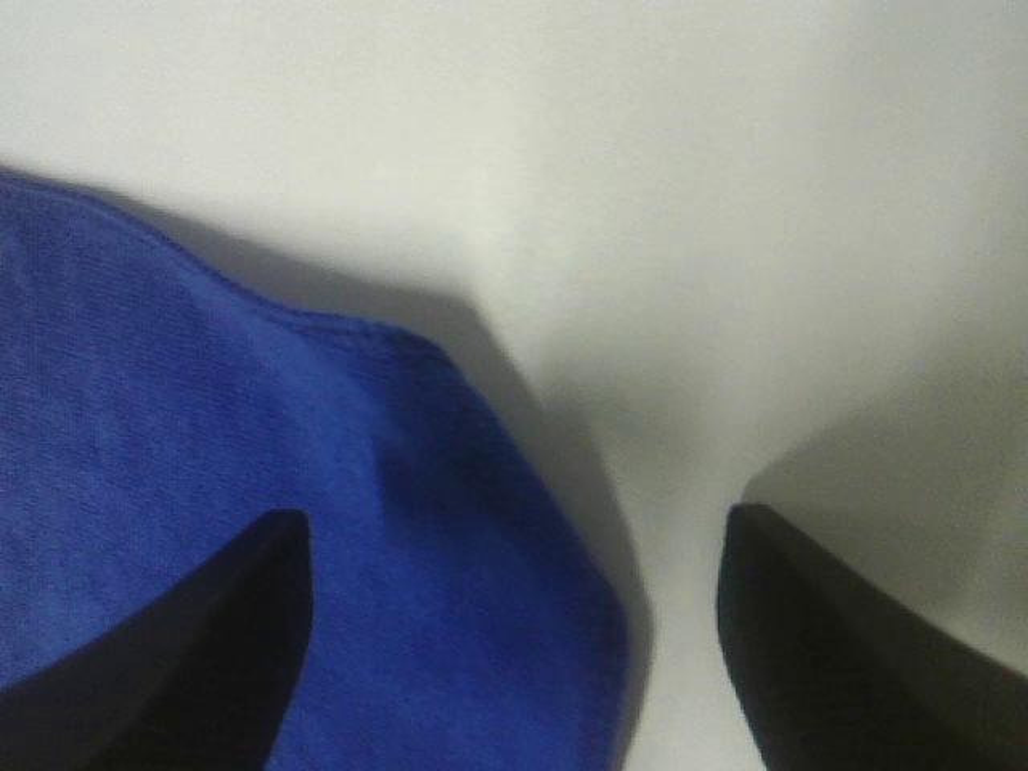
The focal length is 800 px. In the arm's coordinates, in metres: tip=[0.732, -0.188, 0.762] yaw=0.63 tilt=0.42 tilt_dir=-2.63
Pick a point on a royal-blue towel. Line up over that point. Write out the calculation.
Royal-blue towel: at (177, 405)
Going straight down, the gripper lands at: (548, 522)
Error right in the image ≈ -0.079 m
Error up in the image ≈ 0.008 m
Image right, in the arm's axes = (cos(yaw), sin(yaw)) = (cos(0.63), sin(0.63)) = (0.808, 0.589)
Image up, in the arm's axes = (-sin(yaw), cos(yaw)) = (-0.589, 0.808)
Move = error right · image right + error up · image up = -0.079 · (0.808, 0.589) + 0.008 · (-0.589, 0.808) = (-0.069, -0.040) m
Target = tip + move = (0.732, -0.188) + (-0.069, -0.040) = (0.663, -0.228) m
Length of the move = √((-0.069)² + (-0.040)²) = 0.080 m
Lined up before the move (within 0.02 m)? 0.080 ≥ 0.02, so no
